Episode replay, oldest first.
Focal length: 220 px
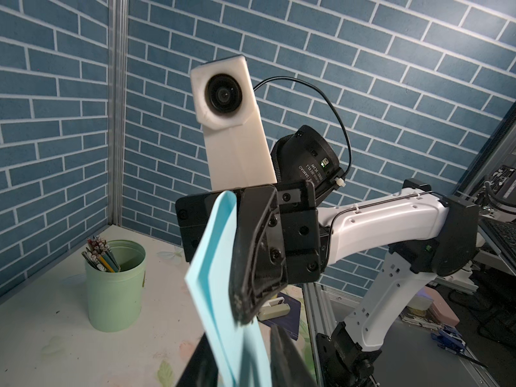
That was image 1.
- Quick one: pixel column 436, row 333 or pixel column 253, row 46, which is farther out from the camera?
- Pixel column 436, row 333
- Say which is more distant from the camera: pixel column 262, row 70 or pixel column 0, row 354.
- Pixel column 262, row 70
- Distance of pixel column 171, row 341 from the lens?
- 45.3 cm
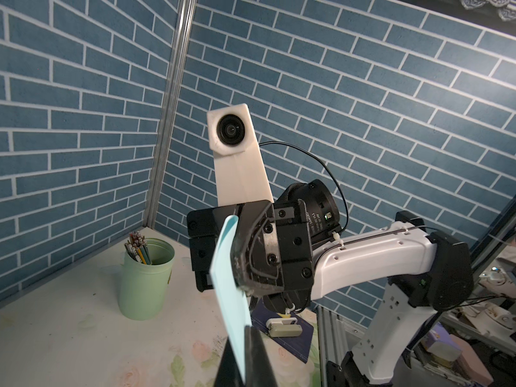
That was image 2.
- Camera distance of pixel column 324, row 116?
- 64.2 cm
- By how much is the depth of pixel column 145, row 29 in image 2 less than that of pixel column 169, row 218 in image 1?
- 19.5 cm
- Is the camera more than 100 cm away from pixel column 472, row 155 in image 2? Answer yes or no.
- No
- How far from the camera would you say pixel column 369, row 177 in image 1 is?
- 64.7 cm
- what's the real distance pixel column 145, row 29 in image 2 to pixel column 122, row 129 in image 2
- 23.9 cm
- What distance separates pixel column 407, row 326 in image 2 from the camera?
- 36.4 cm
